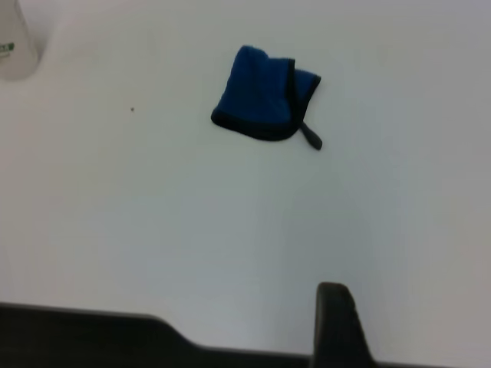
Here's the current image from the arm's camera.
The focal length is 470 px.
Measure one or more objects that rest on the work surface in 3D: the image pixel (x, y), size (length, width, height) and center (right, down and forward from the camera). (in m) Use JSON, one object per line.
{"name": "blue cloth", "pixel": [264, 97], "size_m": [0.117, 0.108, 0.018], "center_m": [0.025, -0.109, 0.579]}

